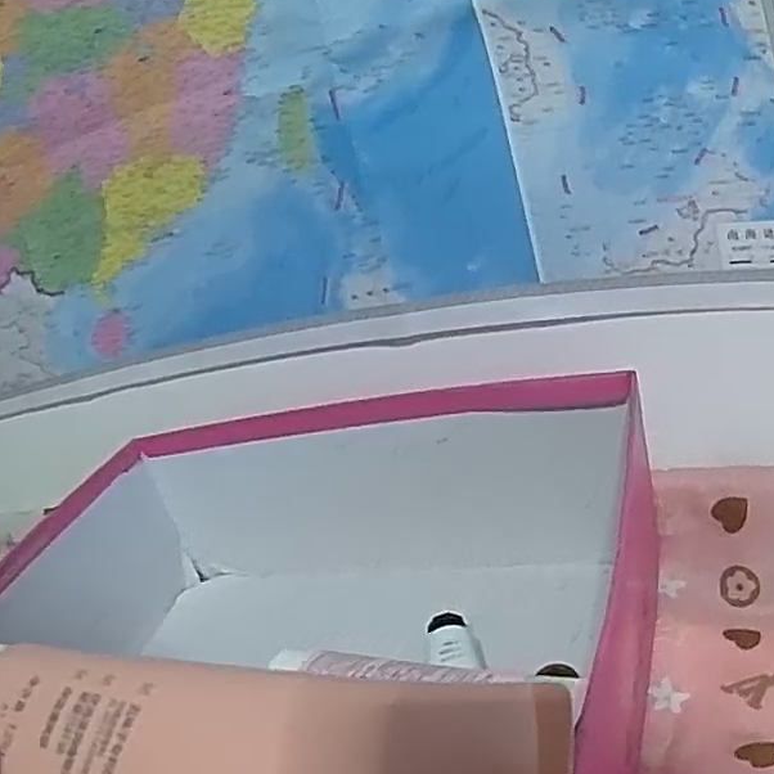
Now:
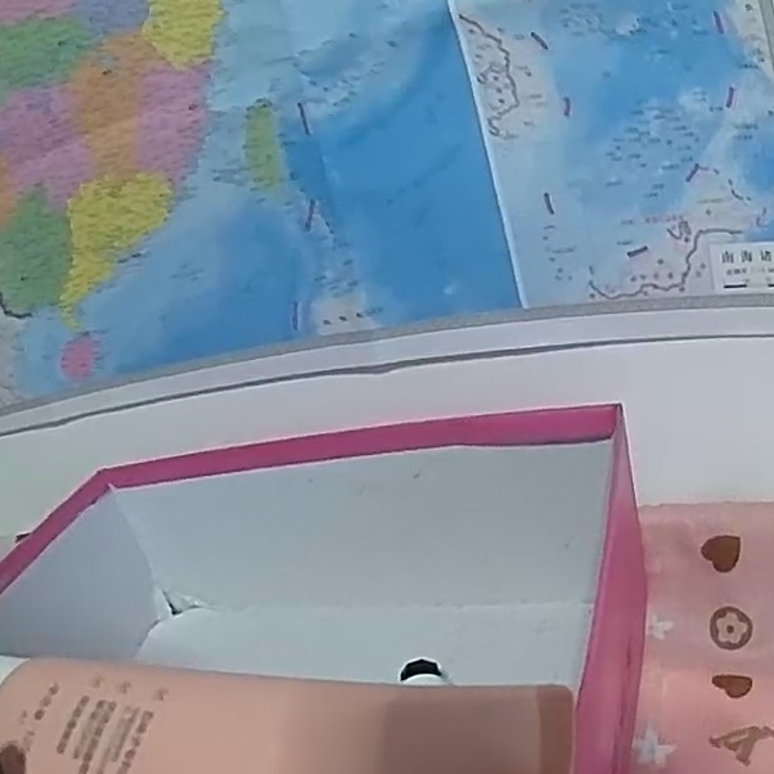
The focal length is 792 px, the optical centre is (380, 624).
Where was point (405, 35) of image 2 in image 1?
[431, 26]
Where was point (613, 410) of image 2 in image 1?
[627, 377]
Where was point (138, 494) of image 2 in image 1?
[169, 463]
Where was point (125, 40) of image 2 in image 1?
[161, 29]
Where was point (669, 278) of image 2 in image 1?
[678, 254]
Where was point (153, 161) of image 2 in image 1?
[188, 144]
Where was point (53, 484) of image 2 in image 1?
[81, 458]
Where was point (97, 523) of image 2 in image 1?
[126, 493]
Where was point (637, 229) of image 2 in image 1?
[648, 208]
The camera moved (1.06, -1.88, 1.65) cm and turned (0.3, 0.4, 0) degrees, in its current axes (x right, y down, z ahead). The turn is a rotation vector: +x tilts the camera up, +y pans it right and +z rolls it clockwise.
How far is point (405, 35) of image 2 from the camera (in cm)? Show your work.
In image 1: (431, 26)
Lens distortion: too large to triangulate
Depth by eye ≈ 26.8 cm
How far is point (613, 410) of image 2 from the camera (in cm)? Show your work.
In image 1: (627, 377)
Lens distortion: too large to triangulate
Depth by eye ≈ 30.5 cm
